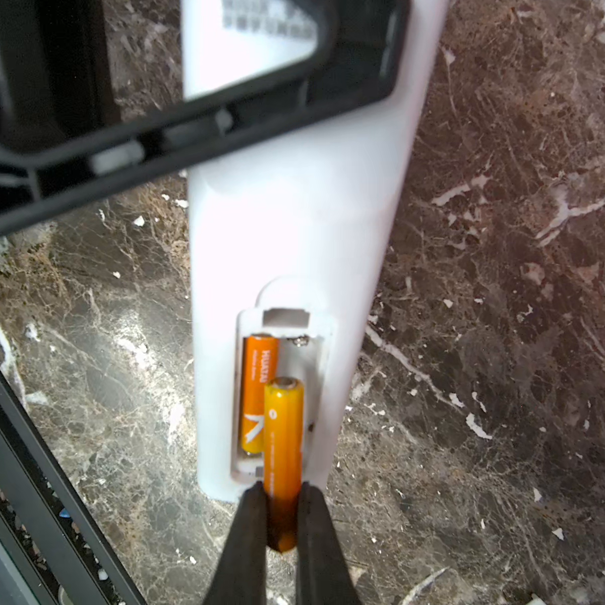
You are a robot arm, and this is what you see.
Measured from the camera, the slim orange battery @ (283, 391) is 8.3 centimeters away.
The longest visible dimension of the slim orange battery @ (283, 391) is 4.2 centimeters.
